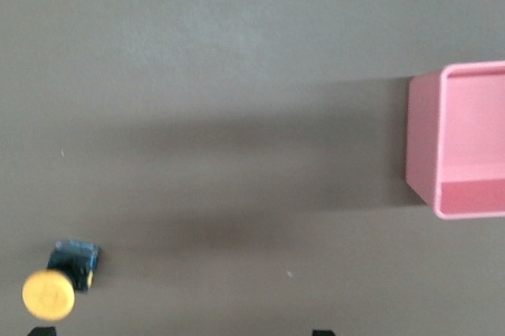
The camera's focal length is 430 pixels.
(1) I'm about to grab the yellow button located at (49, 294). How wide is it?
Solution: 3.8 centimetres
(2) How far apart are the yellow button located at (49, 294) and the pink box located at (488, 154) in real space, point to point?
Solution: 37.7 centimetres
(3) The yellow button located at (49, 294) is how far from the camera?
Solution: 32.1 centimetres
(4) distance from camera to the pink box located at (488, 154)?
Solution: 36.9 centimetres
